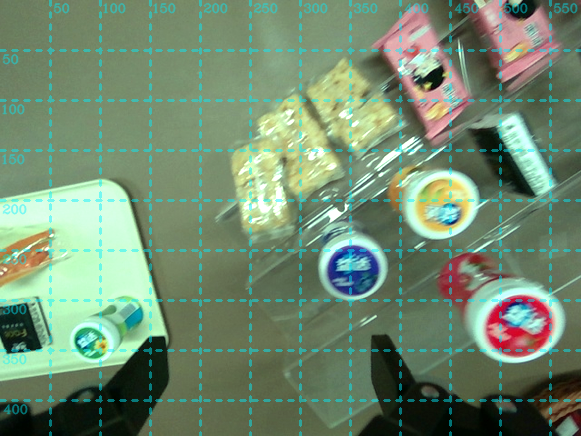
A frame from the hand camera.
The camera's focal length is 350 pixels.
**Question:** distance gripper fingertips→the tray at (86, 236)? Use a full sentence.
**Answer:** The distance separating the tray at (86, 236) from the fingertips is 0.431 meters.

